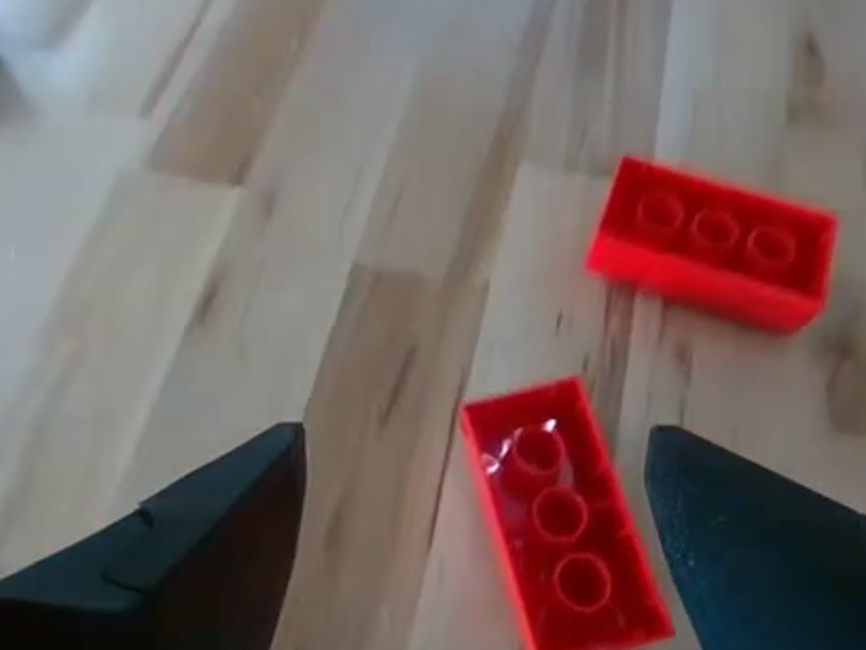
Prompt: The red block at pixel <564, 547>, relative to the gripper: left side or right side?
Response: right

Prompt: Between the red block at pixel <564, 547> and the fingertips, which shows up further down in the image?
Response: the red block at pixel <564, 547>

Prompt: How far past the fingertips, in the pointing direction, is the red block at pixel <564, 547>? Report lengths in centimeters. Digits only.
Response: 3.7

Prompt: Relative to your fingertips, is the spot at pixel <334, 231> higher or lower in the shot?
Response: higher

